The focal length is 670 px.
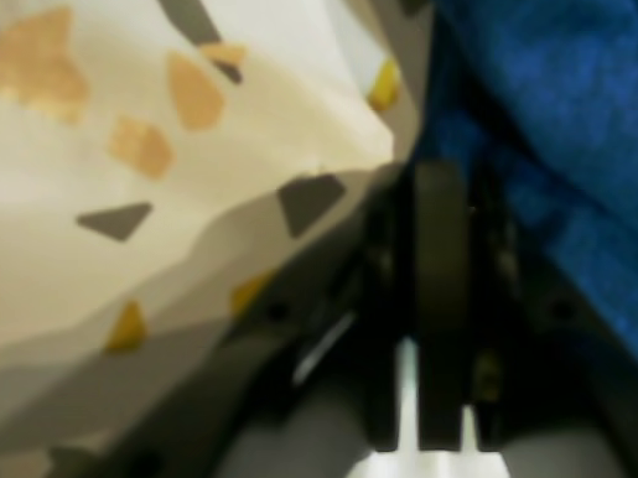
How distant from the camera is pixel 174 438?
7.0 cm

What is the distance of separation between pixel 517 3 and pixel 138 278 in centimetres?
7.4

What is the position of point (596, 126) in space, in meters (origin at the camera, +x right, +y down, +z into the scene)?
(0.049, -0.020, 0.112)

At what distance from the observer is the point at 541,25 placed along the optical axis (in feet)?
0.359

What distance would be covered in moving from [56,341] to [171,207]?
24 millimetres

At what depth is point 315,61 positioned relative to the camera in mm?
107

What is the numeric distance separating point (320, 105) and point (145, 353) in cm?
4.6

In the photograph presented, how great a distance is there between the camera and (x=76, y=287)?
0.101 m

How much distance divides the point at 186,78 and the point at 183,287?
0.031 metres

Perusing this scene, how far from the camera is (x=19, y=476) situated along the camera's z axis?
0.329ft

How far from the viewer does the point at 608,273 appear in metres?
0.118

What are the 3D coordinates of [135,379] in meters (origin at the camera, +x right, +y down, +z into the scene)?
(-0.026, 0.021, 0.104)

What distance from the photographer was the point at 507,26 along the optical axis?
0.358 ft

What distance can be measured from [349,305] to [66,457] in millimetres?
48

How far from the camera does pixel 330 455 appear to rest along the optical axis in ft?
0.303

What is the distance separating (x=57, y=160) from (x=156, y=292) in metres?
0.023

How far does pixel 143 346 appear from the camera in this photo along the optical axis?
104 mm

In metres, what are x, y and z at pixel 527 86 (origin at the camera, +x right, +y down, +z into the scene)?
(0.035, -0.026, 0.110)
